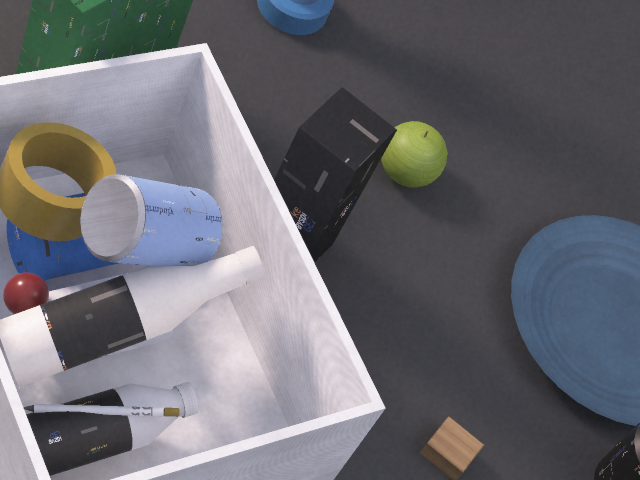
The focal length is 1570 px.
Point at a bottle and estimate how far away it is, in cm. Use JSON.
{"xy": [105, 432], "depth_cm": 135.7}
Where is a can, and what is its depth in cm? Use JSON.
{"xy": [150, 222], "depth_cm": 130.8}
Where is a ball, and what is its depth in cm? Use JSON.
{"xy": [25, 292], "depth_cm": 136.9}
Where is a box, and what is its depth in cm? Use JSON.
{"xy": [331, 167], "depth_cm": 143.3}
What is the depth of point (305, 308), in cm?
140.0
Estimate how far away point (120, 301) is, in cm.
133.3
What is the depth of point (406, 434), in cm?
152.0
